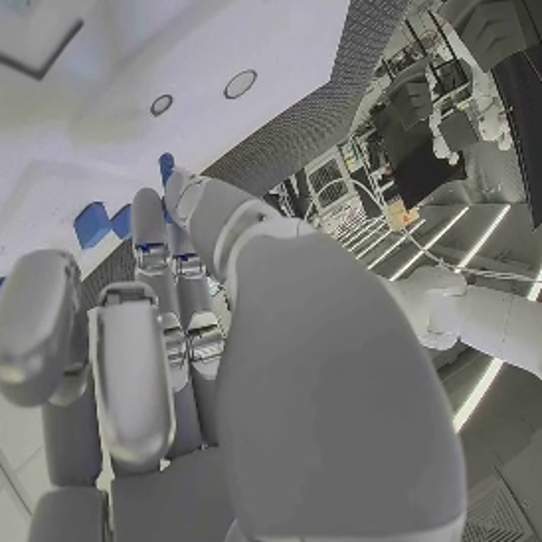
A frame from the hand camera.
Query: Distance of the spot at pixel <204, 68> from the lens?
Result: Looks like 11.2 centimetres.
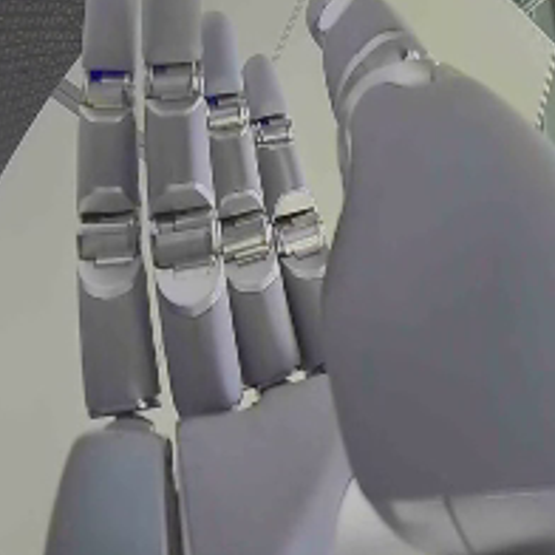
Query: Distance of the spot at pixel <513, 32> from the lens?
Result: Looks like 101.0 centimetres.
